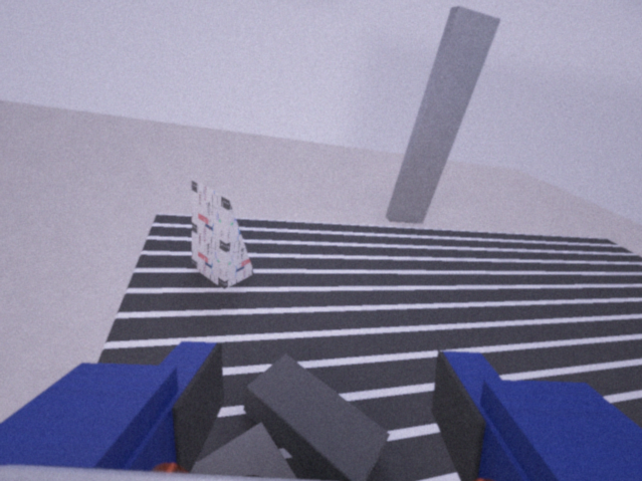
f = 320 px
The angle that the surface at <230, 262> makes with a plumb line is 0 deg.
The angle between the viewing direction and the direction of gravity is 61 deg.
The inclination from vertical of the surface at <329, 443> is 90 deg.
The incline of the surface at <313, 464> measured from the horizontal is 90 deg.
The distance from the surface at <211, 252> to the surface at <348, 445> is 24.4 centimetres.
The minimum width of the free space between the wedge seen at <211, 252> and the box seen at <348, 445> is 13.4 centimetres.
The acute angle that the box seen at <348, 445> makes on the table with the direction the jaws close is 34 deg.
